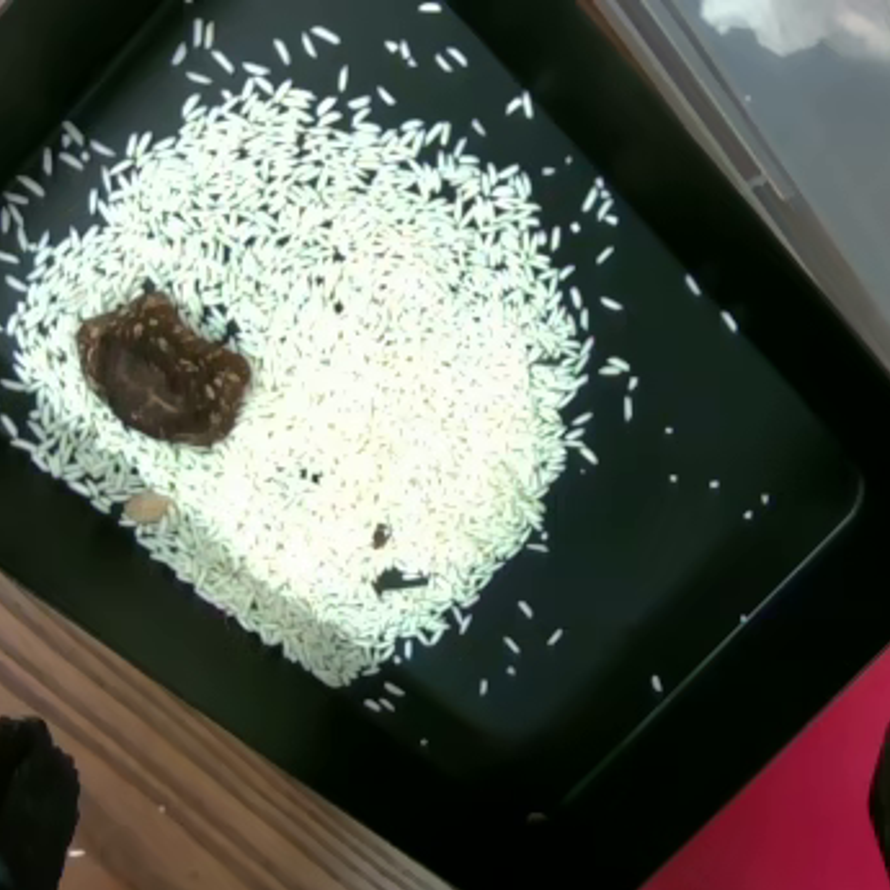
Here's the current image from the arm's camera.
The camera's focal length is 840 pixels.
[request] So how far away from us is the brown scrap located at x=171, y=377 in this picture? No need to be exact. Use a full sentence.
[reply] From where the picture was taken, the brown scrap located at x=171, y=377 is about 21 cm away.
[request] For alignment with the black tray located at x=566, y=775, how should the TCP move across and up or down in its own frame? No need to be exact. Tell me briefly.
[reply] Shift 3 cm right and 15 cm down.
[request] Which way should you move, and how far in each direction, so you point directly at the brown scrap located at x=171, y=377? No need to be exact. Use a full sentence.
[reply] The lateral and vertical move bringing the gripper in line with the brown scrap located at x=171, y=377 is 8 cm left and 0 cm up.
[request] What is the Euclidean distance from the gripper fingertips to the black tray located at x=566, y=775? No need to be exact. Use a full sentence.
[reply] The Euclidean distance from the gripper fingertips to the black tray is 20 cm.
